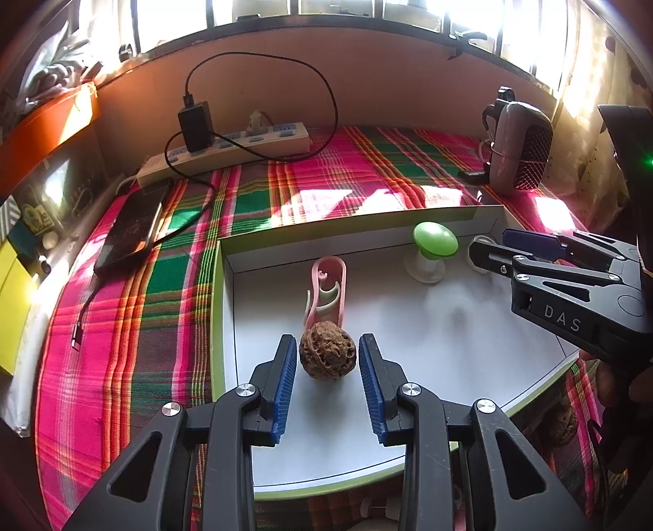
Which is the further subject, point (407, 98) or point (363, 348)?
point (407, 98)

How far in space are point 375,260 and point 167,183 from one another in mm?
277

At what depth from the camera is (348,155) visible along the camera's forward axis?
0.309 m

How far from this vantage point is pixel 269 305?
0.161 m

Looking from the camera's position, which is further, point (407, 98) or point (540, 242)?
point (407, 98)

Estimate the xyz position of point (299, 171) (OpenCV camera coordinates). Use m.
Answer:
(-0.031, -0.123, 0.273)

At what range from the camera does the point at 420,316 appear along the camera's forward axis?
6.14 inches

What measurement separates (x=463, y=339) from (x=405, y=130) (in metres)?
0.410

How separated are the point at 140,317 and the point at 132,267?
62 millimetres

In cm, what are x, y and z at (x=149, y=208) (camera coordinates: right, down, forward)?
(-20.0, -7.9, 22.5)

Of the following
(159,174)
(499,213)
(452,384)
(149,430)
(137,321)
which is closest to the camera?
(149,430)

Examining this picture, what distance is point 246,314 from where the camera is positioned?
0.157 meters

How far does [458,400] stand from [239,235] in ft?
0.553

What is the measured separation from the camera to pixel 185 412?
0.064 meters

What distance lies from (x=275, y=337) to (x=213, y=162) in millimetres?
264

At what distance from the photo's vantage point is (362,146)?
0.332 meters

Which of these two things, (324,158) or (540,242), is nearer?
(540,242)

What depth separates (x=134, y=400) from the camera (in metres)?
0.115

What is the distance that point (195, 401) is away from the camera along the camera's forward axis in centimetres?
12.1

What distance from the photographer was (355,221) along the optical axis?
0.546 feet

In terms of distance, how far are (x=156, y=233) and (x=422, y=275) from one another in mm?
249

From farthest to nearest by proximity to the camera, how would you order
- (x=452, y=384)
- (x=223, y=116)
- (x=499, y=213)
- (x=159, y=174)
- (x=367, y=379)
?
1. (x=223, y=116)
2. (x=159, y=174)
3. (x=499, y=213)
4. (x=452, y=384)
5. (x=367, y=379)

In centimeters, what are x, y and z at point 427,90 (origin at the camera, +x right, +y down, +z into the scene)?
(19.2, -35.6, 35.2)
